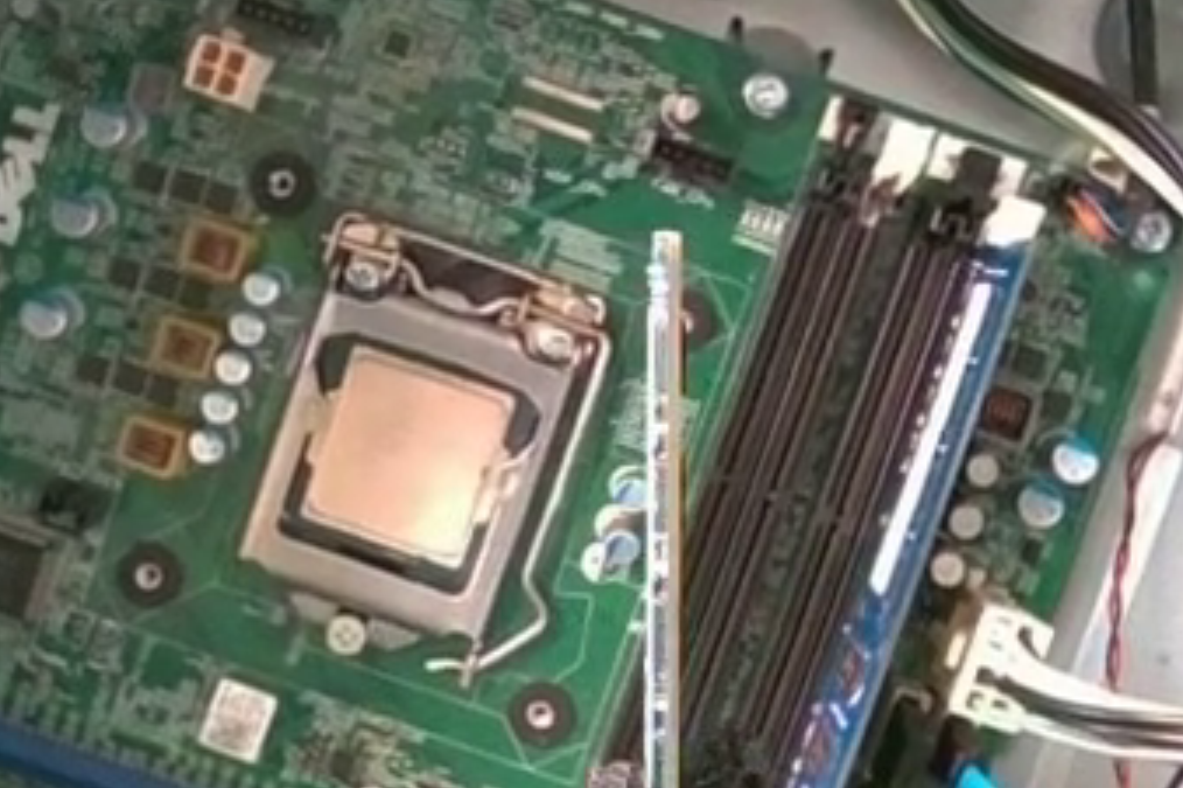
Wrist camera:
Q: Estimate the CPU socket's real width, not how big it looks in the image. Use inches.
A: It measures about 2.0 in.
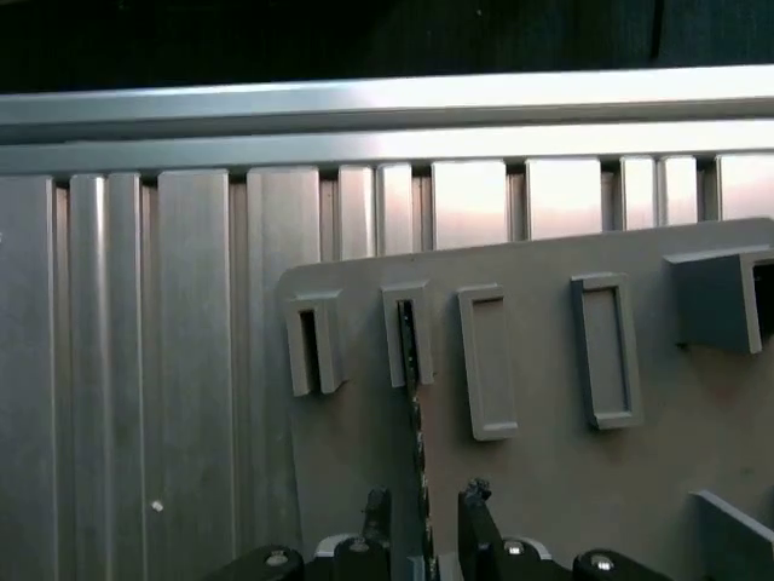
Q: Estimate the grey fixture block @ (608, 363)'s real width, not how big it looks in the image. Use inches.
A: It measures about 0.8 in.
